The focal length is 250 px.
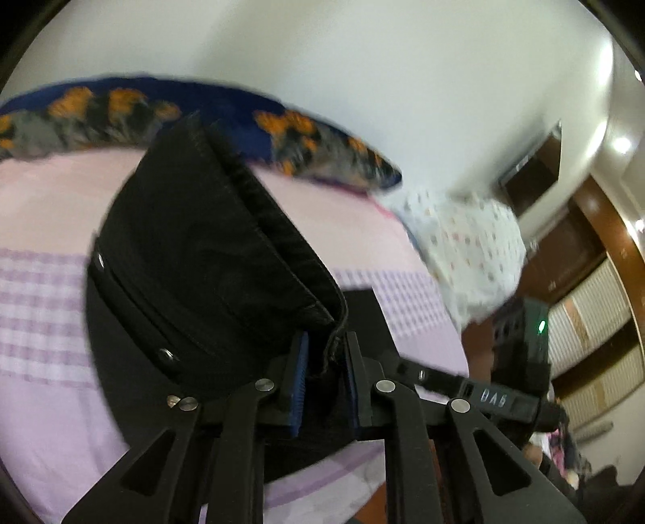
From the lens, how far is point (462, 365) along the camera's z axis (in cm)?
45.1

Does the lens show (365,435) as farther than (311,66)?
No

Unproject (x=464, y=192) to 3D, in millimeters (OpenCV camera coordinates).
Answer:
(727, -411, 1069)

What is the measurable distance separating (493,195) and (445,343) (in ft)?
4.154

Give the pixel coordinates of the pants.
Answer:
(193,250)

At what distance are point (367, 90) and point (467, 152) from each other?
1.945 feet

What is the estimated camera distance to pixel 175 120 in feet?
0.904

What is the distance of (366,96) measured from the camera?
1.676ft

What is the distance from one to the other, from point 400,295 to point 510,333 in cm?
29.4

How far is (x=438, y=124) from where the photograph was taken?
656mm

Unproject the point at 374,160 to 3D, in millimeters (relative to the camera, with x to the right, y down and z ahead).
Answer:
(133, -284, 571)

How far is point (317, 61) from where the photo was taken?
15.48 inches

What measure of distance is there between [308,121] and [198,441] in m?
0.499

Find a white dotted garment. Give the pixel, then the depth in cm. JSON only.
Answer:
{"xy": [471, 250], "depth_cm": 90.6}

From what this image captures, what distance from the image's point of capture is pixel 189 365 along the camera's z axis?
0.432 ft

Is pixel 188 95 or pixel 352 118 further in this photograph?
pixel 352 118

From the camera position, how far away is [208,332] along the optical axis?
127 mm

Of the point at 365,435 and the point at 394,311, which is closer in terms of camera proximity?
the point at 365,435

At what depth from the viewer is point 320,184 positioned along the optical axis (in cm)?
56.2
